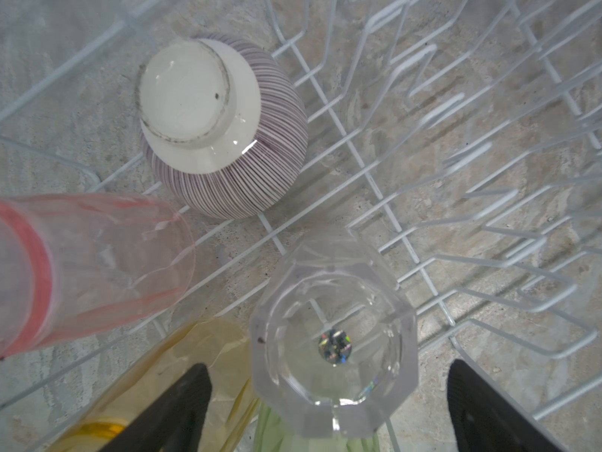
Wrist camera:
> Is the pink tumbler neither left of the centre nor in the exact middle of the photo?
no
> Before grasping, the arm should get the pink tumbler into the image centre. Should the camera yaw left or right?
left
